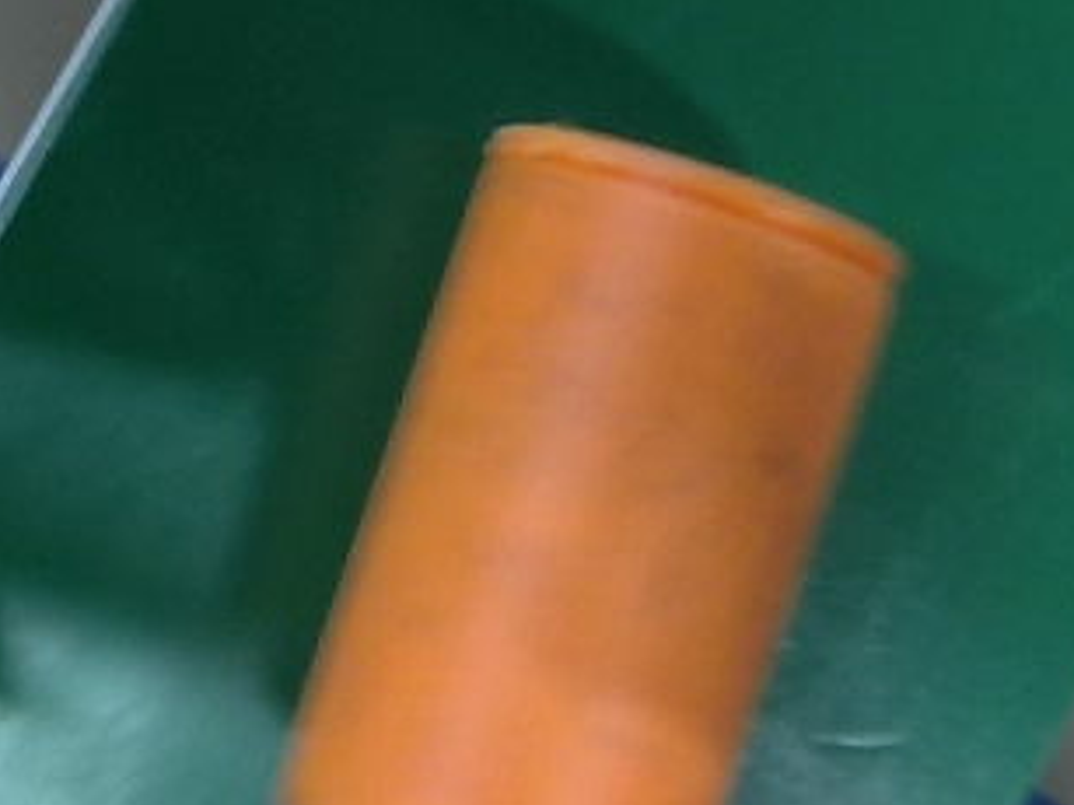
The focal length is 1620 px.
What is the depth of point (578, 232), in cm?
17.0
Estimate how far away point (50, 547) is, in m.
0.188
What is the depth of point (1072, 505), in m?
0.209
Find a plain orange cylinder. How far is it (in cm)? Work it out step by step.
Position in the image: (655, 334)
Endpoints: (374, 483), (785, 621)
Apparent size = sqrt((785 - 374)**2 + (621 - 483)**2) = 434 px
Real size ~ 4.8 cm
Distance = focal length * real size / apparent size = 1620 * 4.8 / 434 = 17.9 cm
